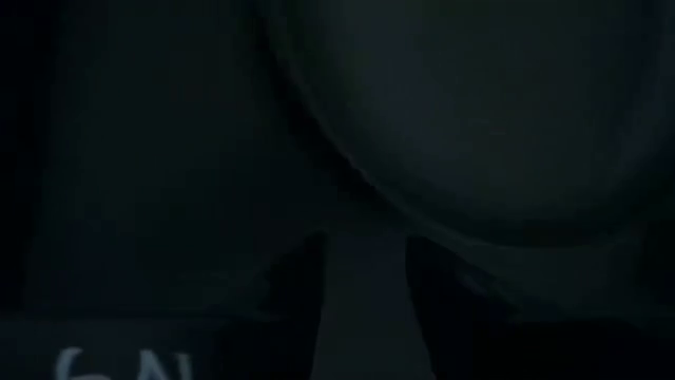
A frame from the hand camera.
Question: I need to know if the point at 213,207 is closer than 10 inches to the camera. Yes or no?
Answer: yes

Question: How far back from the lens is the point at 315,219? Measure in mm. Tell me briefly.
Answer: The z-distance from the camera to the point at 315,219 is 160 millimetres.

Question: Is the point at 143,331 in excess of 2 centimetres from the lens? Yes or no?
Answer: yes

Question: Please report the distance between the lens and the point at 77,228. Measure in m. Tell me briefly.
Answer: Along the camera's viewing axis, the point at 77,228 is 0.139 metres out.

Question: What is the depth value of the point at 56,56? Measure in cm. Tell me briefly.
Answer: The point at 56,56 lies at roughly 13.4 centimetres from the camera.

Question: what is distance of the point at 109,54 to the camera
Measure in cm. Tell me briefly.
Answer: Relative to the camera, the point at 109,54 sits at a depth of 13.9 centimetres.

